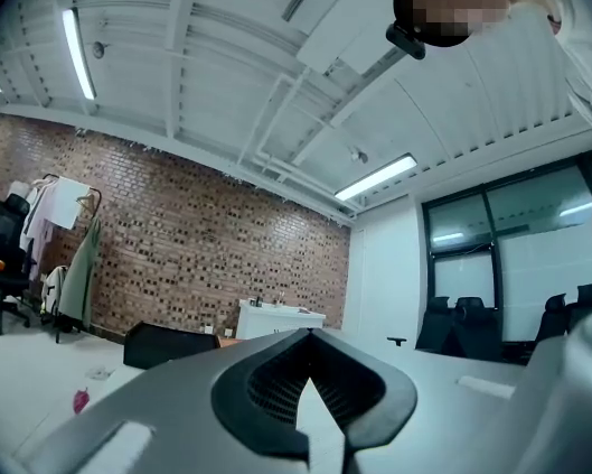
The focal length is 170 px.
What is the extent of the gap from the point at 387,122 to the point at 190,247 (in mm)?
2676

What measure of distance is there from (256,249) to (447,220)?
2787 mm

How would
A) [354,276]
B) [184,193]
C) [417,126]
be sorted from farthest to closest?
[354,276], [184,193], [417,126]

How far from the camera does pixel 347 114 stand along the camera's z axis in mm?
1447

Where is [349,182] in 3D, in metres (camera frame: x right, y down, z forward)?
(0.869, -0.909, 2.626)

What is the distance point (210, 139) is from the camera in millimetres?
2201

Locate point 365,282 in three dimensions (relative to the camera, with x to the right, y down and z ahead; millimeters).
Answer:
(1141, 750, 2567)

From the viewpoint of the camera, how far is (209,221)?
6.677 feet

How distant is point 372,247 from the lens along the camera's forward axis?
267.4 cm

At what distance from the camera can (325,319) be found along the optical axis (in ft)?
8.287

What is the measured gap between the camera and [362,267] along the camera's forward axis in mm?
2726

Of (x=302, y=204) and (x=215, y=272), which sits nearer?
(x=215, y=272)

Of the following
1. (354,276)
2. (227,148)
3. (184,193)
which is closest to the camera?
(184,193)

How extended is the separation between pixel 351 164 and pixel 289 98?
1304 mm

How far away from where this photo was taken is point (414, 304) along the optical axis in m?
1.750

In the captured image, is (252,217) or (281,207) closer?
(252,217)

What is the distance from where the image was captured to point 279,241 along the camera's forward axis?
2449 millimetres

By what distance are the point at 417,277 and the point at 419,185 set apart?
1.338 m

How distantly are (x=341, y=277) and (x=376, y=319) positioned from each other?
0.959m

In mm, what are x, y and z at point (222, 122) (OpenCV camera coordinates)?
(-974, -1503, 1919)

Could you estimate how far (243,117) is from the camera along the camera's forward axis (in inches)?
71.97

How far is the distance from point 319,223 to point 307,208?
33.2 cm

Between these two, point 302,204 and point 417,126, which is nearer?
point 417,126
